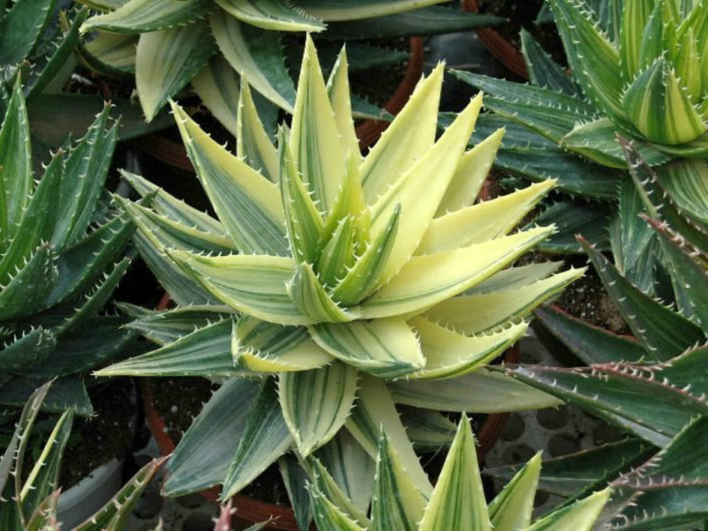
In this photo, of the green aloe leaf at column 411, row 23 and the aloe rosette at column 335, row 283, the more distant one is the green aloe leaf.
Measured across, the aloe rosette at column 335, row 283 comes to 10.4 inches.
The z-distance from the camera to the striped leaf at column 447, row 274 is 31.8 inches.
